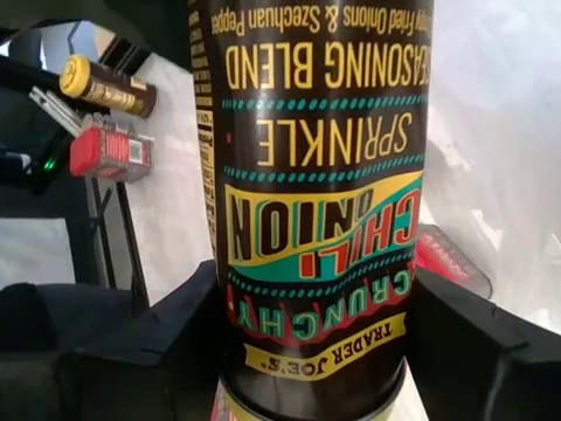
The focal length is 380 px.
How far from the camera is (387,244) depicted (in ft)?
0.256

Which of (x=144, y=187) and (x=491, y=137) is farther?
(x=144, y=187)

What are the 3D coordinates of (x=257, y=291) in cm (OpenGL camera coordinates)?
(-0.5, -1.6, -7.5)

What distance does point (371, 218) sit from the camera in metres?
0.074

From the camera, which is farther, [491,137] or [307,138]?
[491,137]

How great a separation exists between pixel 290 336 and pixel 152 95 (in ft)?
1.672

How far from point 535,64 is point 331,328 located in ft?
0.856

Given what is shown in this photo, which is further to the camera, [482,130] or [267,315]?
[482,130]

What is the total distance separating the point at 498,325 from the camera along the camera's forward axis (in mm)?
67

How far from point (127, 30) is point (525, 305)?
26.0cm

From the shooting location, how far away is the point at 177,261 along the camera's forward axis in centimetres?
46.2

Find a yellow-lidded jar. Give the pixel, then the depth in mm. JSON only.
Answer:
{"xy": [312, 176], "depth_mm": 68}

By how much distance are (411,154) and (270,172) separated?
0.029 meters

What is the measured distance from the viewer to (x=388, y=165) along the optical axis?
2.85 inches

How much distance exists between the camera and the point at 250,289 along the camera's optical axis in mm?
76

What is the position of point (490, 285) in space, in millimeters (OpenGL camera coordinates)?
(136, -49, -247)

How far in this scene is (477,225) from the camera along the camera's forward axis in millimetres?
260

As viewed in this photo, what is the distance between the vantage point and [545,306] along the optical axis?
231 mm
